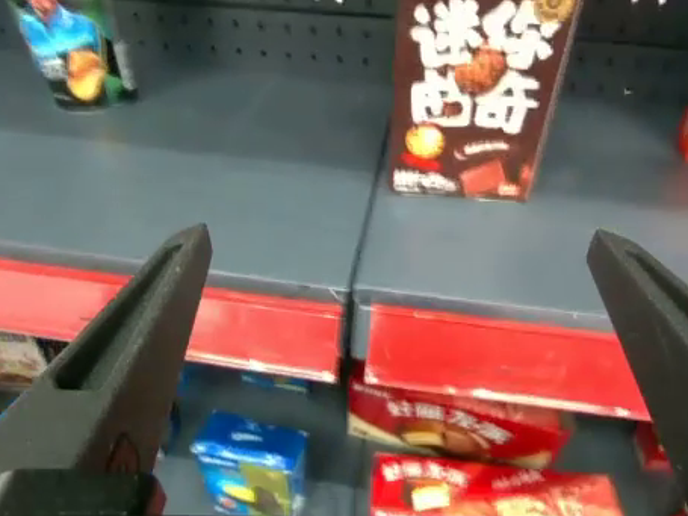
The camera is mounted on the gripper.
distance from the brown box at pixel (481,83) to the point at (452,283) is roughly 10.5 centimeters
Seen from the camera, the point at (607,77) lies further off than the brown box at pixel (481,83) by about 15.4 centimeters.
The point at (607,77) and the point at (180,61) sit about 38.1 centimeters from each other.
The camera's distance to the point at (356,82) comes out to 43.2 centimeters.
The z-distance from the camera to the point at (576,259) is 25.2 centimeters.
Measured from the camera, the farther of the point at (180,61) and the point at (467,65) is the point at (180,61).
